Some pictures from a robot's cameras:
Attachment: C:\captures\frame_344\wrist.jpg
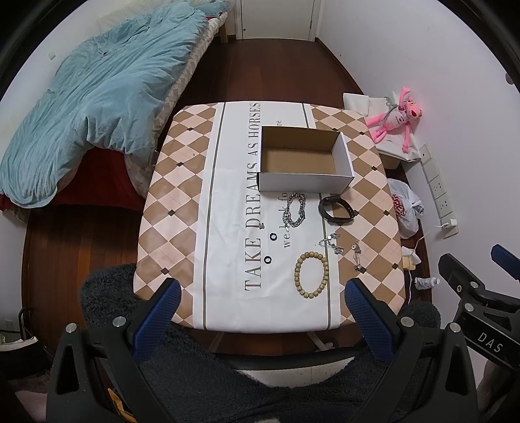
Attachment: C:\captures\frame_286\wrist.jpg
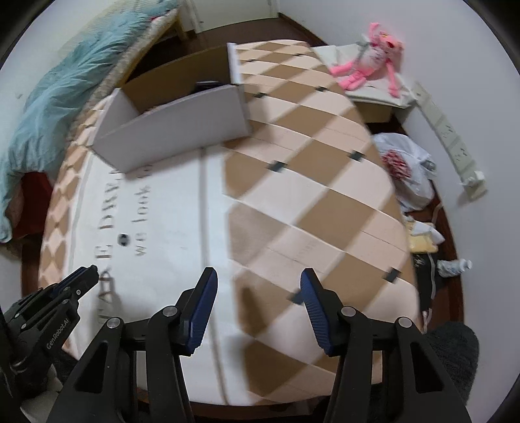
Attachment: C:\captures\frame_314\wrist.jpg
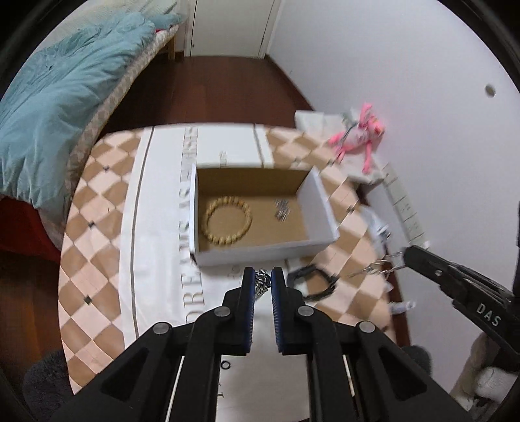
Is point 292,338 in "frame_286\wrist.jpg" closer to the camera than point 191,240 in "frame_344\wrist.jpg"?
Yes.
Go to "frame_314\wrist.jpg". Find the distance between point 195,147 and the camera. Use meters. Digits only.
0.352
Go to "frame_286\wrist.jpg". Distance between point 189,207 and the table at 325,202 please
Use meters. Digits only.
0.128
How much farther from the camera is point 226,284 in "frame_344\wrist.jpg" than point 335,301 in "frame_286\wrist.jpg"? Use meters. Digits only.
0.259
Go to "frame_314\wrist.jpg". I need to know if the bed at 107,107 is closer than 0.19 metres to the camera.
No.
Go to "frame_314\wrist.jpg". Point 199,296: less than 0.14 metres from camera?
No.
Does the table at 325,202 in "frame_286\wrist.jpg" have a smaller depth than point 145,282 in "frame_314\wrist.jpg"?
Yes.
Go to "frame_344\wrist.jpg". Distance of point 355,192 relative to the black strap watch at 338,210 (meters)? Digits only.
0.066
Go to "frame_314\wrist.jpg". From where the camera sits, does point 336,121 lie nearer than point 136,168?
No.
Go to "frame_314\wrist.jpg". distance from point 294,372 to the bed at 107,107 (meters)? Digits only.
0.774
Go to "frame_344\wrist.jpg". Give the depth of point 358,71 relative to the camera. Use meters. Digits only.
1.064
